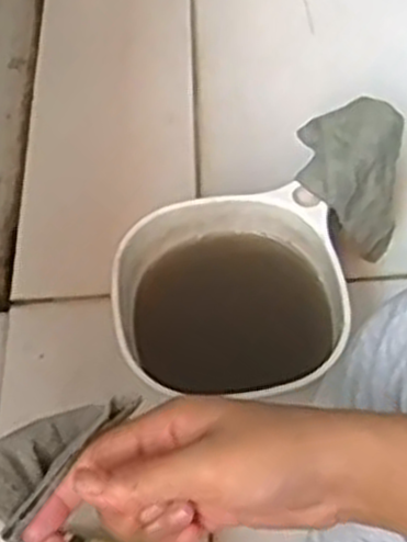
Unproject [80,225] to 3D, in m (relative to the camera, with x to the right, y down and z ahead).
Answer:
(-0.100, -0.038, 0.723)

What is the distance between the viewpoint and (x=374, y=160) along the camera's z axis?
0.61 metres

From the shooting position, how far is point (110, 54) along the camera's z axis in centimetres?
81.2

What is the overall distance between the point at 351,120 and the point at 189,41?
9.79 inches

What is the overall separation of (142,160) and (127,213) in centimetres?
5.7

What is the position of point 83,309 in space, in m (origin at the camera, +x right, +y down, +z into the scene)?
(-0.090, 0.028, 0.680)

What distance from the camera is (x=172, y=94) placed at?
0.78m

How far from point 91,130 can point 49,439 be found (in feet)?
1.32

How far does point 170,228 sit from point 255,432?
0.793 feet

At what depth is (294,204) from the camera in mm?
588

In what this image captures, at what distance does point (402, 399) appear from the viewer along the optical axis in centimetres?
45.4

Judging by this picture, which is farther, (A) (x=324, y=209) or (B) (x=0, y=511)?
(A) (x=324, y=209)

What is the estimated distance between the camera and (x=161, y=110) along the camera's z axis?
0.78 metres

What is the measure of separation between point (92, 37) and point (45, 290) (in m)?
0.27

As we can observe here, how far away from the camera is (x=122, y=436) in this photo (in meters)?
0.40

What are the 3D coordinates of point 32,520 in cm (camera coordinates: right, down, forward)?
(-7.2, 10.3, 39.5)

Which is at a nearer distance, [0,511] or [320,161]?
[0,511]

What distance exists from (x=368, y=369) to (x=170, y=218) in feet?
0.59

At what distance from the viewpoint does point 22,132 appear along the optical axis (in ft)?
2.58

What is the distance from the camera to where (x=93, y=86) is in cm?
79.6
